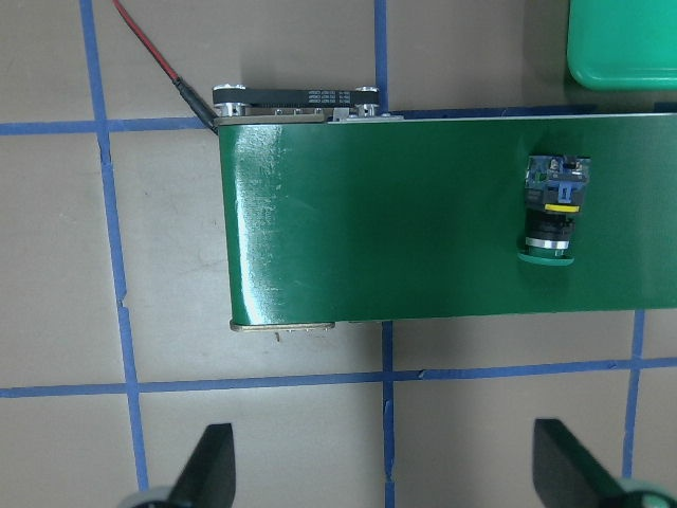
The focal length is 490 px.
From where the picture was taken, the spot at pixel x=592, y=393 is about 47.9cm away.
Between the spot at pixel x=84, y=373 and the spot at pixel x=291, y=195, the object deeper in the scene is the spot at pixel x=84, y=373.
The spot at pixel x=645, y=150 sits 36.8cm from the camera.
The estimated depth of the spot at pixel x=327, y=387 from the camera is 46.9cm.
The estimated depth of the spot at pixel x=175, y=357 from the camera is 45.8cm.
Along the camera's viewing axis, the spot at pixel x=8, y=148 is 41.5cm out.
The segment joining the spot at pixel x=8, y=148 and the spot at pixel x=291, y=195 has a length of 25.7cm.
